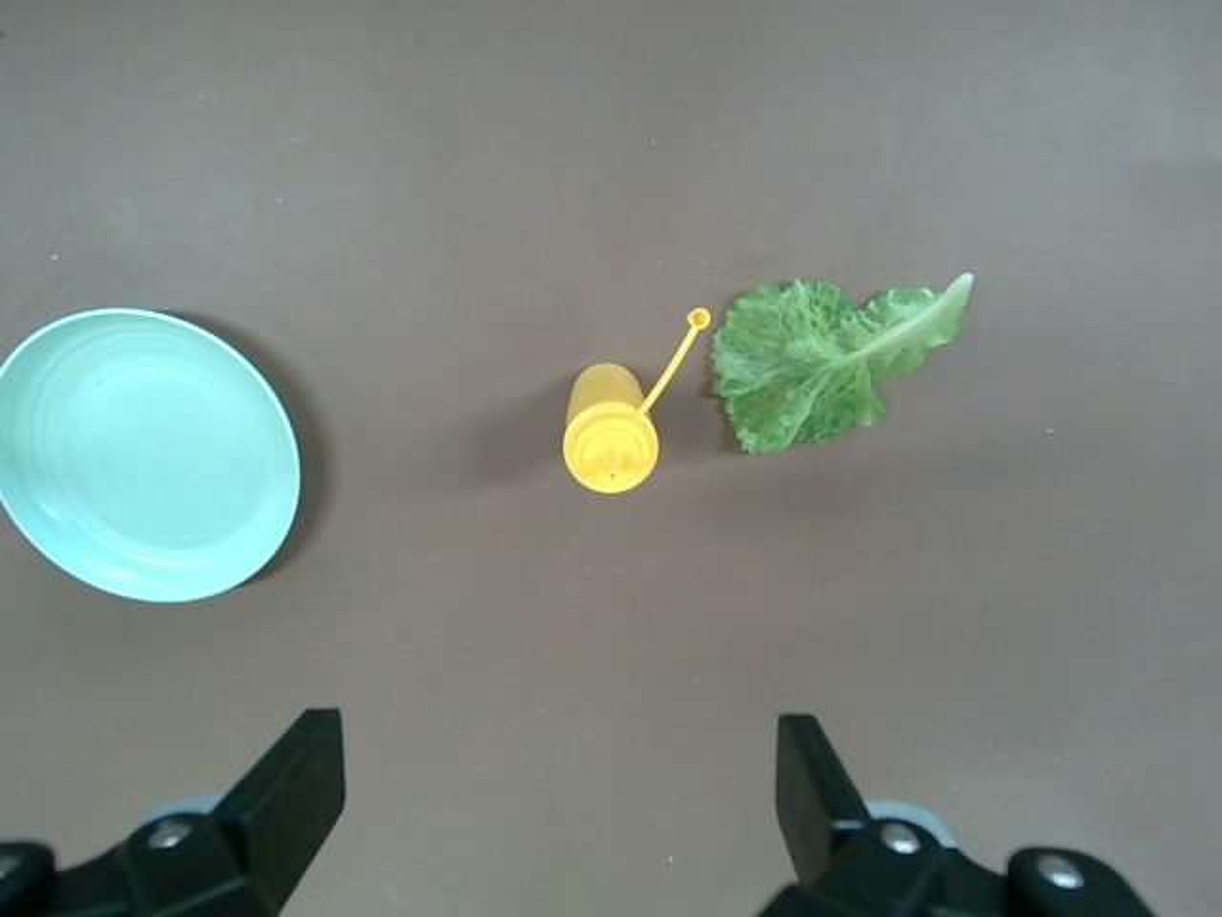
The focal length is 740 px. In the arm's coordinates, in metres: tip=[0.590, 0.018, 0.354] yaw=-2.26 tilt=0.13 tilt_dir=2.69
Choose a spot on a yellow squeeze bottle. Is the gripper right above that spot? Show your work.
Yellow squeeze bottle: pixel (608, 428)
Spot straight below the gripper: (576, 482)
Gap right in the picture ≈ 0.016 m
Gap up in the picture ≈ 0.026 m
Picture right, in the arm's axes = (cos(yaw), sin(yaw)) = (cos(-2.26), sin(-2.26)) = (-0.636, -0.772)
Picture up, in the arm's axes = (-sin(yaw), cos(yaw)) = (0.772, -0.636)
Move = gap right × picture right + gap up × picture up = 0.016 × (-0.636, -0.772) + 0.026 × (0.772, -0.636) = (0.010, -0.029) m
New position = tip + move = (0.590, 0.018) + (0.010, -0.029) = (0.600, -0.011) m
Length of the move = √(0.010² + (-0.029)²) = 0.031 m
Lined up (within 0.02 m)? 0.031 ≥ 0.02, so no
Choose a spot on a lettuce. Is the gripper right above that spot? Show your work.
Lettuce: pixel (799, 354)
Spot straight below the gripper: (576, 482)
Gap right in the picture ≈ 0.144 m
Gap up in the picture ≈ 0.049 m
Picture right, in the arm's axes = (cos(yaw), sin(yaw)) = (cos(-2.26), sin(-2.26)) = (-0.636, -0.772)
Picture up, in the arm's axes = (-sin(yaw), cos(yaw)) = (0.772, -0.636)
Move = gap right × picture right + gap up × picture up = 0.144 × (-0.636, -0.772) + 0.049 × (0.772, -0.636) = (-0.054, -0.142) m
New position = tip + move = (0.590, 0.018) + (-0.054, -0.142) = (0.536, -0.124) m
Length of the move = √((-0.054)² + (-0.142)²) = 0.152 m
Lined up (within 0.02 m)? 0.152 ≥ 0.02, so no
